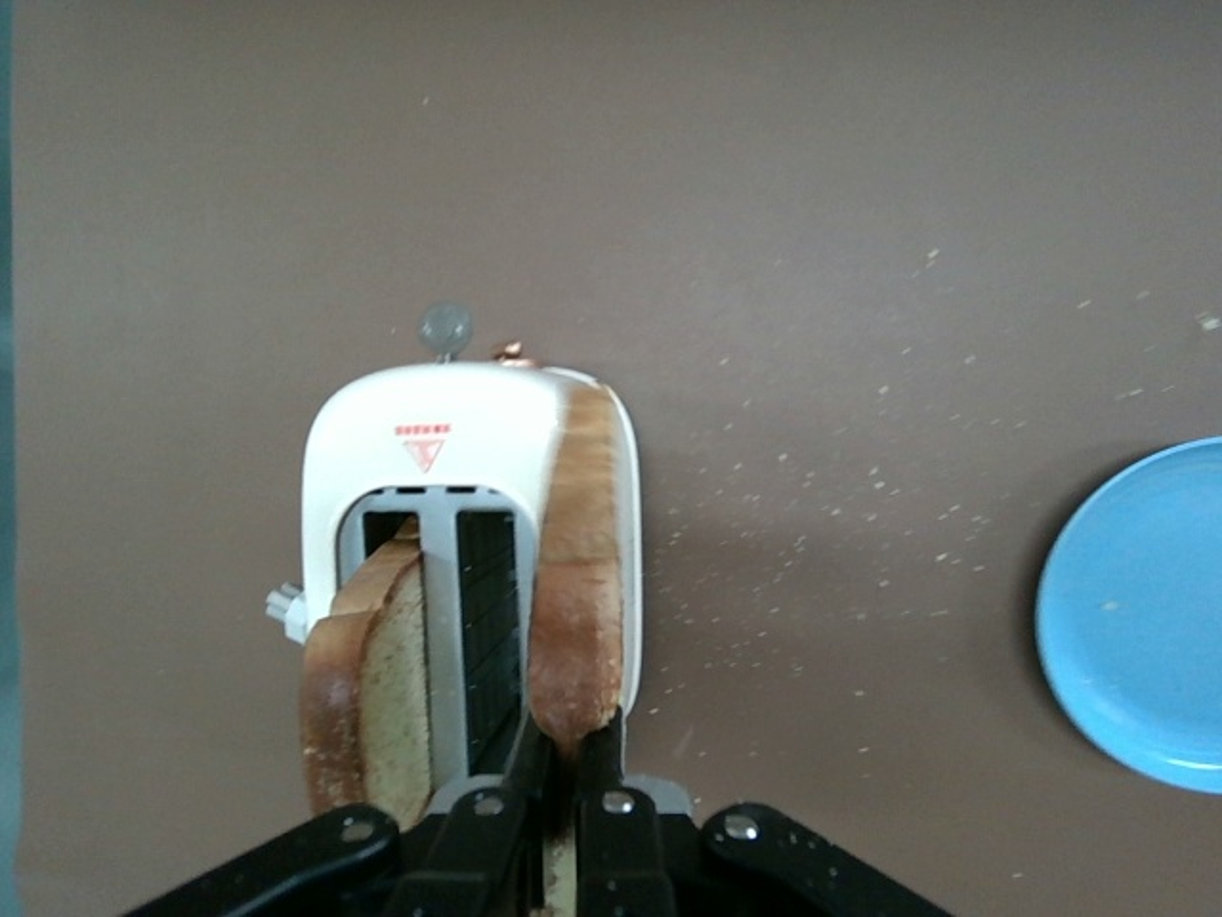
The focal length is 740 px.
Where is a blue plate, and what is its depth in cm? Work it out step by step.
Position in the image: (1131, 587)
Endpoints: (1129, 469), (1129, 765)
Apparent size = 765 - 469 = 296 px
Physical size ≈ 16.6 cm
Distance from the camera = focal length * physical size / apparent size = 740 * 16.6 / 296 = 41.5 cm
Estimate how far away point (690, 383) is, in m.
0.449
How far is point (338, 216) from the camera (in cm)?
46.7
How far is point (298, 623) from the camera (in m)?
0.466
